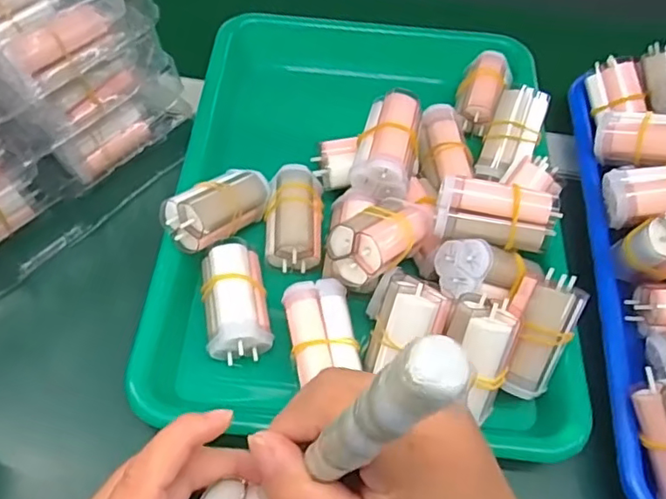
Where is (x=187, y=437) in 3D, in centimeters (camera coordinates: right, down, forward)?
(-5.8, 7.5, 22.7)

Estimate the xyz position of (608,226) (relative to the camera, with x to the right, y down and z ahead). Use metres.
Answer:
(0.180, -0.015, 0.376)

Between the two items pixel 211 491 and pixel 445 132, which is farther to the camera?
pixel 445 132

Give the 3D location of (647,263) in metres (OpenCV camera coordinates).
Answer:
(0.187, 0.009, 0.342)

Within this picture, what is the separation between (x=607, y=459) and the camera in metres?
0.316

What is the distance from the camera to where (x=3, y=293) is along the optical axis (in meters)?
0.359

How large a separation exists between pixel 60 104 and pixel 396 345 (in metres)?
0.253

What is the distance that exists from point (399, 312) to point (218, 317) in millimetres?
104

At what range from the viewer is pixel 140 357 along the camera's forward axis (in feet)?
1.036

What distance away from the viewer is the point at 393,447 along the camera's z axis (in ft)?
0.655

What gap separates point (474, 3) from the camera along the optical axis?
1800mm

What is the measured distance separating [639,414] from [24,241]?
1.237 ft

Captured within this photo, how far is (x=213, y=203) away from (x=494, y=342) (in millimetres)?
179

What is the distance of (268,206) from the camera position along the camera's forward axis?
1.235 feet

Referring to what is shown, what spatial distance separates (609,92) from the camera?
418mm

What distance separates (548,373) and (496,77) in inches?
9.05

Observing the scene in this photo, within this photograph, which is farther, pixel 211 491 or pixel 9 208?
pixel 9 208

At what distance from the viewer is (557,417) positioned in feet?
1.039

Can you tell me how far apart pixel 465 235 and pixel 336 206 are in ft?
0.300

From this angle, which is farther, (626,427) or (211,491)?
(626,427)

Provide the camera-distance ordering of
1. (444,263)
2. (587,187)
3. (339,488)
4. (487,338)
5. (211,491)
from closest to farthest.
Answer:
(339,488) < (211,491) < (487,338) < (444,263) < (587,187)

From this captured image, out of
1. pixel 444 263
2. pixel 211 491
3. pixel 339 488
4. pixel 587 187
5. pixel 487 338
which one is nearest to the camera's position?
pixel 339 488

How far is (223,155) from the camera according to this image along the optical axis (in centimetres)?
41.9
